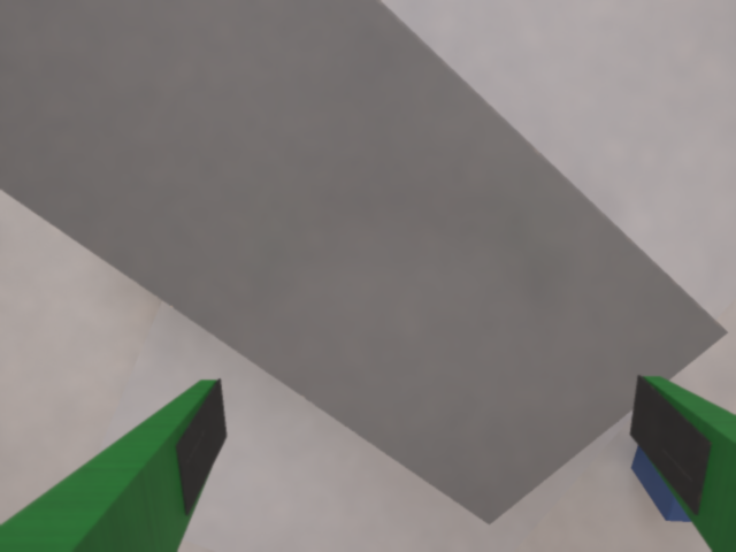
[request] What's the distance from my viewpoint to the box at (x=343, y=224) (inches)? Leave out the unit.
[reply] 5.3
[request] Which is closer to where the photo was taken from, the spot at pixel (x=521, y=271) or the spot at pixel (x=656, y=252)?
[reply] spot at pixel (x=521, y=271)
[request] How far are the spot at pixel (x=237, y=107) and the box at (x=343, y=224) from each other (inches)? Leave out the unit.
[reply] 1.5
[request] Would you say the spot at pixel (x=682, y=536) is behind the spot at pixel (x=237, y=107), depth-wise, from the camera's view? Reply YES or NO.
[reply] YES
[request] is the spot at pixel (x=74, y=365) nearer to camera compared to the spot at pixel (x=643, y=346)
Reply YES or NO.
[reply] NO
